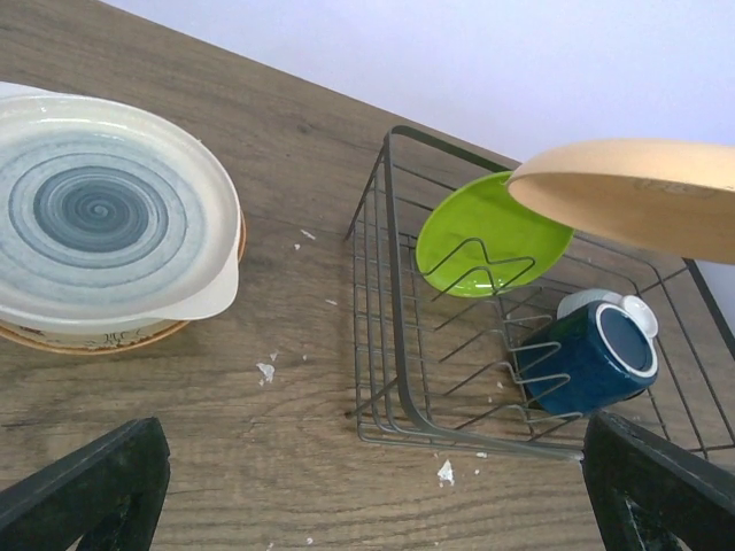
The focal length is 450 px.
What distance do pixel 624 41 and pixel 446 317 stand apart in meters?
0.405

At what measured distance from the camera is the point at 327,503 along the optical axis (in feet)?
0.992

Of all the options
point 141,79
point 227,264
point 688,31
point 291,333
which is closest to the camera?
point 227,264

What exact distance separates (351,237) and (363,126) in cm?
17.9

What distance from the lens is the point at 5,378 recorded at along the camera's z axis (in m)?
0.255

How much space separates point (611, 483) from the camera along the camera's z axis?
8.3 centimetres

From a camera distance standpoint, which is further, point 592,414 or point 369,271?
point 592,414

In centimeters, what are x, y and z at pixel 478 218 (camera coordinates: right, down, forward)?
(9.6, -5.5, 40.6)

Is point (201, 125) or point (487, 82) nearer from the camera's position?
point (201, 125)

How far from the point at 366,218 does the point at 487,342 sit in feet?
0.569

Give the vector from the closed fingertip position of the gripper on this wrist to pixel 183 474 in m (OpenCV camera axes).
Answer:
(-0.116, 0.084, 0.177)

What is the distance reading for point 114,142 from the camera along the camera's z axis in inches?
13.29

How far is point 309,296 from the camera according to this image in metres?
0.383

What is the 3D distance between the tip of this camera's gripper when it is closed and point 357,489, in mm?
249

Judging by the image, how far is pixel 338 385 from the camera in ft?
1.155

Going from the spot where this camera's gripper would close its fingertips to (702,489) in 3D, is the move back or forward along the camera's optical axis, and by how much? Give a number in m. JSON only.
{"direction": "back", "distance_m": 0.034}

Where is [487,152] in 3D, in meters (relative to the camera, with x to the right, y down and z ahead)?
(0.169, -0.187, 0.659)

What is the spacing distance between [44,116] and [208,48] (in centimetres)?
22.7

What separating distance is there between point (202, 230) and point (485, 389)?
28.4cm

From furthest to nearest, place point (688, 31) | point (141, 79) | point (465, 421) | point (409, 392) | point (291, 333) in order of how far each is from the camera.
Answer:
point (688, 31)
point (141, 79)
point (465, 421)
point (291, 333)
point (409, 392)

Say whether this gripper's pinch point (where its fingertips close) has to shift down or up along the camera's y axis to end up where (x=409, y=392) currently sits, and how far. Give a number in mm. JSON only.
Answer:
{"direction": "down", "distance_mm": 26}

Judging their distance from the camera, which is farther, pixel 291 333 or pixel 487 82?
pixel 487 82

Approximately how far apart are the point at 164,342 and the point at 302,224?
167 mm

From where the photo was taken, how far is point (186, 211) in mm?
337

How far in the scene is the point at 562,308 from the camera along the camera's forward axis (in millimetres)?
518

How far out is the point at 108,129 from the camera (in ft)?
1.110

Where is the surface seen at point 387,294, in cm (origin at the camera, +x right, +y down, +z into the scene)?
(1.4, 1.4, 42.6)
